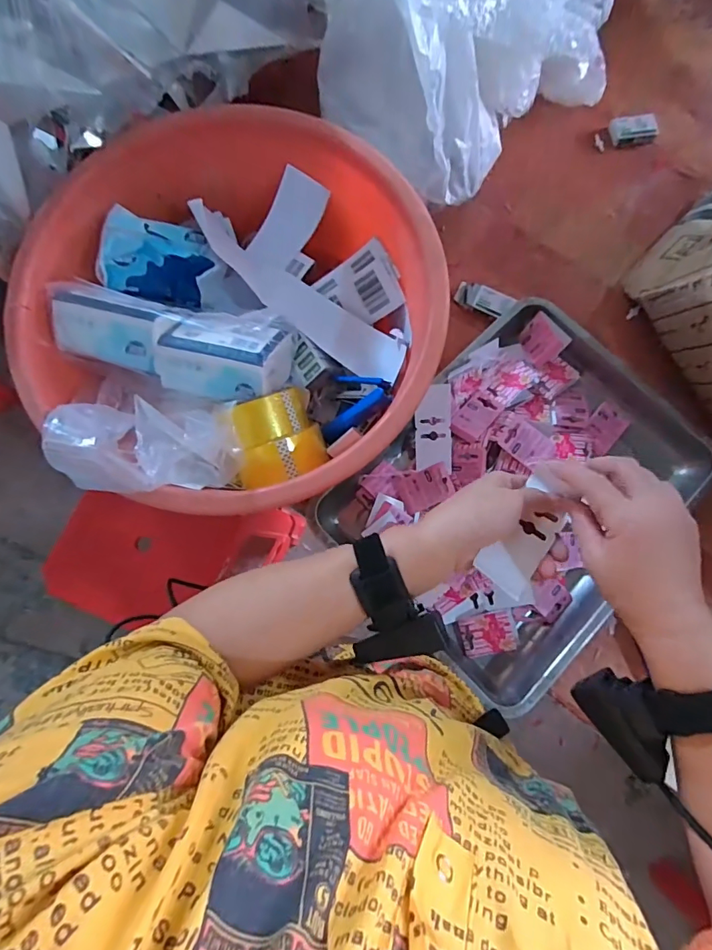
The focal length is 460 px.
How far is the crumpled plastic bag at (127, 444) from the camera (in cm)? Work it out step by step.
Endpoints: (42, 450), (230, 440)
Actual size ~ 17.9 cm
Apparent size = sqrt((230 - 42)**2 + (450 - 440)**2) = 188 px
Depth = focal length * actual size / apparent size = 460 * 17.9 / 188 = 43.8 cm
